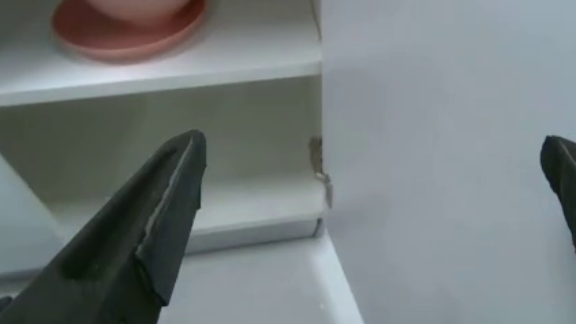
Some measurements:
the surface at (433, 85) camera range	25.5 centimeters.
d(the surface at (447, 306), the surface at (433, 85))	17.5 centimeters.
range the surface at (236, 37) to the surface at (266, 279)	43.3 centimeters.
